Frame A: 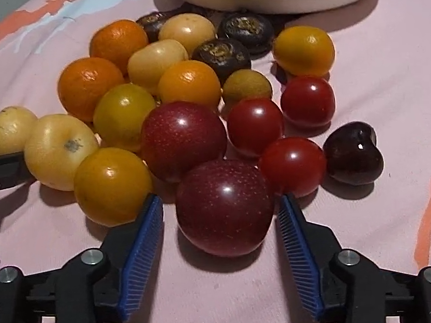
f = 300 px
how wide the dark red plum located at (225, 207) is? about 3.7 cm
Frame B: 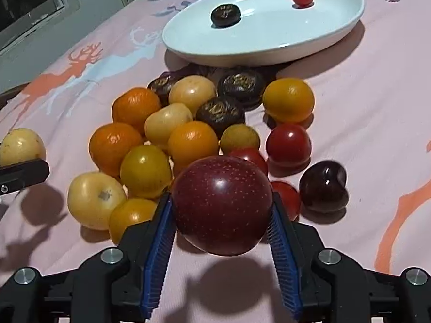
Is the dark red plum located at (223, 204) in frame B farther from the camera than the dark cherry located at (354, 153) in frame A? no
